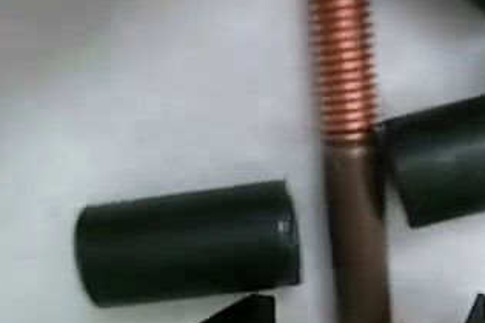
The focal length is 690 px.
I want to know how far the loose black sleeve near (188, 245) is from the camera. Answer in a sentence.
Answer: Looking through the camera, the loose black sleeve near (188, 245) is about 12 cm away.
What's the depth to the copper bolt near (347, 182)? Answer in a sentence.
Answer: The image puts the copper bolt near (347, 182) at a depth of 12 cm.
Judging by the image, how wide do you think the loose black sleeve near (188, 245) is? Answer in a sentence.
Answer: For the loose black sleeve near (188, 245), the width is 2 cm.
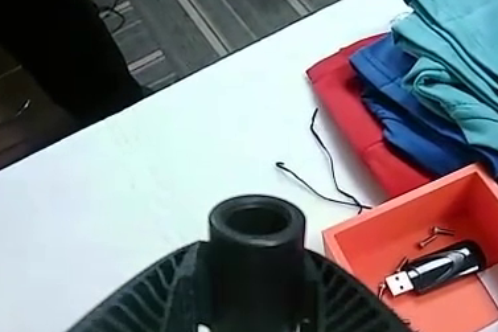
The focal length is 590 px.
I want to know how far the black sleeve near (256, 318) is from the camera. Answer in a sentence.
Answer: Looking through the camera, the black sleeve near (256, 318) is about 13 cm away.
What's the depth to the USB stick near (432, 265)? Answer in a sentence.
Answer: The image puts the USB stick near (432, 265) at a depth of 34 cm.
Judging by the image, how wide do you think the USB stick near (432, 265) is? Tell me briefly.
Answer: For the USB stick near (432, 265), the width is 2 cm.
